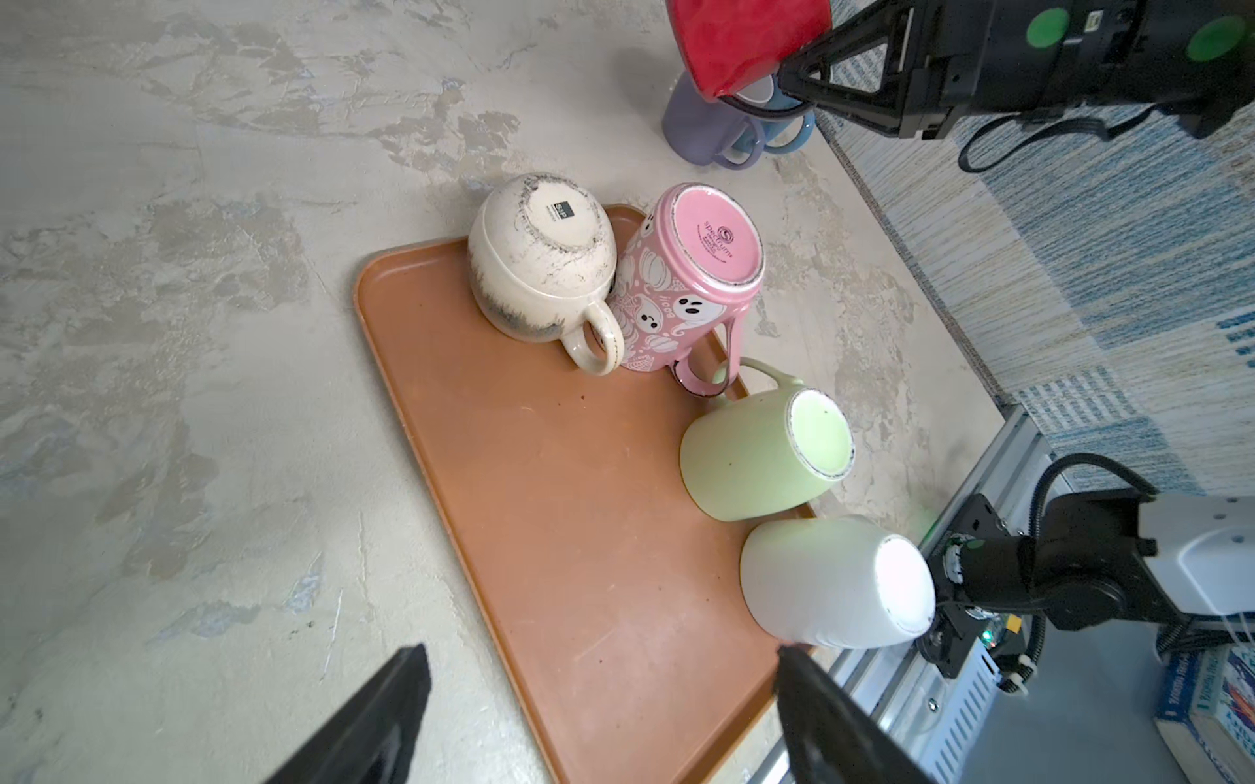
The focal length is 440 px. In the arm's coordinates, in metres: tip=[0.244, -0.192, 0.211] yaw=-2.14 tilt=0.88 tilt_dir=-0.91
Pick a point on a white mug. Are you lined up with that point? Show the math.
White mug: pixel (542, 235)
Spot straight below the gripper: (477, 580)
Error right in the picture ≈ 0.011 m
Error up in the picture ≈ 0.181 m
Picture right, in the arm's axes = (cos(yaw), sin(yaw)) = (cos(-2.14), sin(-2.14)) = (-0.539, -0.842)
Picture up, in the arm's axes = (-sin(yaw), cos(yaw)) = (0.842, -0.539)
Move = error right × picture right + error up × picture up = 0.011 × (-0.539, -0.842) + 0.181 × (0.842, -0.539) = (0.146, -0.107) m
Goal = tip + move = (0.244, -0.192) + (0.146, -0.107) = (0.390, -0.299) m
Length of the move = √(0.146² + (-0.107)²) = 0.181 m
Lined up (within 0.02 m)? 0.181 ≥ 0.02, so no
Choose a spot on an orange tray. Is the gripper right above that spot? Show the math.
Orange tray: pixel (603, 570)
Spot straight below the gripper: (477, 580)
Error right in the picture ≈ 0.083 m
Error up in the picture ≈ 0.003 m
Picture right, in the arm's axes = (cos(yaw), sin(yaw)) = (cos(-2.14), sin(-2.14)) = (-0.539, -0.842)
Picture up, in the arm's axes = (-sin(yaw), cos(yaw)) = (0.842, -0.539)
Move = error right × picture right + error up × picture up = 0.083 × (-0.539, -0.842) + 0.003 × (0.842, -0.539) = (-0.042, -0.072) m
Goal = tip + move = (0.244, -0.192) + (-0.042, -0.072) = (0.202, -0.264) m
Length of the move = √((-0.042)² + (-0.072)²) = 0.083 m
Lined up (within 0.02 m)? 0.083 ≥ 0.02, so no
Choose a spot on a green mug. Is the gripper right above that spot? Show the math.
Green mug: pixel (769, 450)
Spot straight below the gripper: (477, 580)
Error right in the picture ≈ 0.163 m
Error up in the picture ≈ 0.070 m
Picture right, in the arm's axes = (cos(yaw), sin(yaw)) = (cos(-2.14), sin(-2.14)) = (-0.539, -0.842)
Picture up, in the arm's axes = (-sin(yaw), cos(yaw)) = (0.842, -0.539)
Move = error right × picture right + error up × picture up = 0.163 × (-0.539, -0.842) + 0.070 × (0.842, -0.539) = (-0.029, -0.175) m
Goal = tip + move = (0.244, -0.192) + (-0.029, -0.175) = (0.215, -0.367) m
Length of the move = √((-0.029)² + (-0.175)²) = 0.177 m
Lined up (within 0.02 m)? 0.177 ≥ 0.02, so no
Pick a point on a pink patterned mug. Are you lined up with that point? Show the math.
Pink patterned mug: pixel (690, 262)
Spot straight below the gripper: (477, 580)
Error right in the picture ≈ 0.096 m
Error up in the picture ≈ 0.167 m
Picture right, in the arm's axes = (cos(yaw), sin(yaw)) = (cos(-2.14), sin(-2.14)) = (-0.539, -0.842)
Picture up, in the arm's axes = (-sin(yaw), cos(yaw)) = (0.842, -0.539)
Move = error right × picture right + error up × picture up = 0.096 × (-0.539, -0.842) + 0.167 × (0.842, -0.539) = (0.089, -0.171) m
Goal = tip + move = (0.244, -0.192) + (0.089, -0.171) = (0.333, -0.363) m
Length of the move = √(0.089² + (-0.171)²) = 0.193 m
Lined up (within 0.02 m)? 0.193 ≥ 0.02, so no
